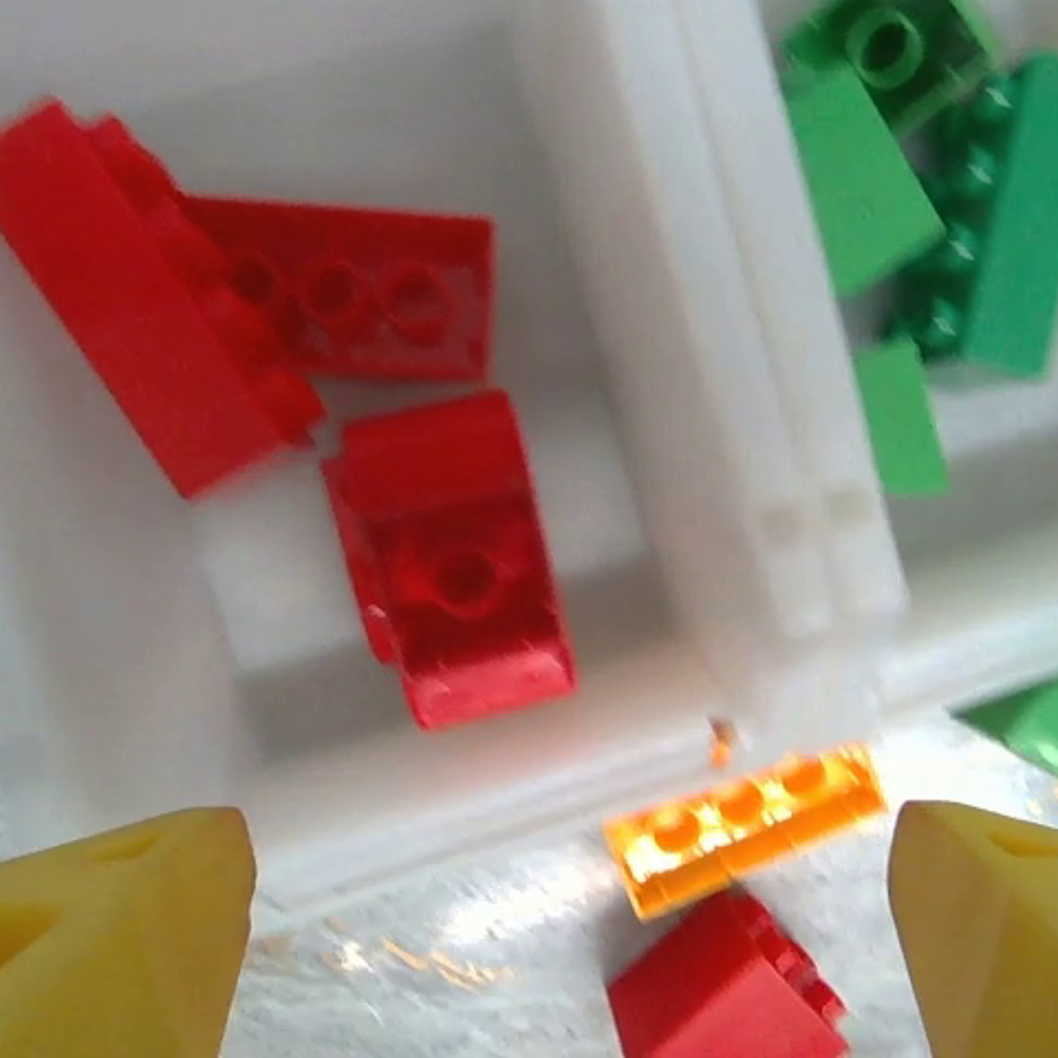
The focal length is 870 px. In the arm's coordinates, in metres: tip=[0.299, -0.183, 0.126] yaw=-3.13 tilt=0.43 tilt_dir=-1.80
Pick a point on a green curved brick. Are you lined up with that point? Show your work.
Green curved brick: at (920, 54)
Spot straight below the gripper: (527, 708)
Offset right in the image ≈ 0.082 m
Offset up in the image ≈ 0.129 m
Image right, in the arm's axes = (cos(yaw), sin(yaw)) = (cos(-3.13), sin(-3.13)) = (-1.000, -0.012)
Image up, in the arm's axes = (-sin(yaw), cos(yaw)) = (0.012, -1.000)
Move = offset right * image right + offset up * image up = 0.082 * (-1.000, -0.012) + 0.129 * (0.012, -1.000) = (-0.080, -0.130) m
New position = tip + move = (0.299, -0.183) + (-0.080, -0.130) = (0.219, -0.313) m
Length of the move = sqrt((-0.080)^2 + (-0.130)^2) = 0.153 m
Lined up (within 0.02 m)? 0.153 >= 0.02, so no
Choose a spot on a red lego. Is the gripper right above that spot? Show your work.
Red lego: at (428, 483)
Spot straight below the gripper: (527, 708)
Offset right in the image ≈ -0.018 m
Offset up in the image ≈ 0.042 m
Image right, in the arm's axes = (cos(yaw), sin(yaw)) = (cos(-3.13), sin(-3.13)) = (-1.000, -0.012)
Image up, in the arm's axes = (-sin(yaw), cos(yaw)) = (0.012, -1.000)
Move = offset right * image right + offset up * image up = -0.018 * (-1.000, -0.012) + 0.042 * (0.012, -1.000) = (0.019, -0.042) m
New position = tip + move = (0.299, -0.183) + (0.019, -0.042) = (0.318, -0.225) m
Length of the move = sqrt(0.019^2 + (-0.042)^2) = 0.046 m
Lined up (within 0.02 m)? 0.046 >= 0.02, so no
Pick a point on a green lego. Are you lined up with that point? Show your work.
Green lego: at (1017, 153)
Spot straight below the gripper: (527, 708)
Offset right in the image ≈ 0.098 m
Offset up in the image ≈ 0.107 m
Image right, in the arm's axes = (cos(yaw), sin(yaw)) = (cos(-3.13), sin(-3.13)) = (-1.000, -0.012)
Image up, in the arm's axes = (-sin(yaw), cos(yaw)) = (0.012, -1.000)
Move = offset right * image right + offset up * image up = 0.098 * (-1.000, -0.012) + 0.107 * (0.012, -1.000) = (-0.097, -0.108) m
New position = tip + move = (0.299, -0.183) + (-0.097, -0.108) = (0.202, -0.291) m
Length of the move = sqrt((-0.097)^2 + (-0.108)^2) = 0.145 m
Lined up (within 0.02 m)? 0.145 >= 0.02, so no
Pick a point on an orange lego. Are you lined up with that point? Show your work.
Orange lego: at (679, 849)
Spot straight below the gripper: (527, 708)
Offset right in the image ≈ 0.037 m
Offset up in the image ≈ -0.041 m
Image right, in the arm's axes = (cos(yaw), sin(yaw)) = (cos(-3.13), sin(-3.13)) = (-1.000, -0.012)
Image up, in the arm's axes = (-sin(yaw), cos(yaw)) = (0.012, -1.000)
Move = offset right * image right + offset up * image up = 0.037 * (-1.000, -0.012) + (-0.041) * (0.012, -1.000) = (-0.037, 0.041) m
New position = tip + move = (0.299, -0.183) + (-0.037, 0.041) = (0.262, -0.142) m
Length of the move = sqrt((-0.037)^2 + 0.041^2) = 0.055 m
Lined up (within 0.02 m)? 0.055 >= 0.02, so no
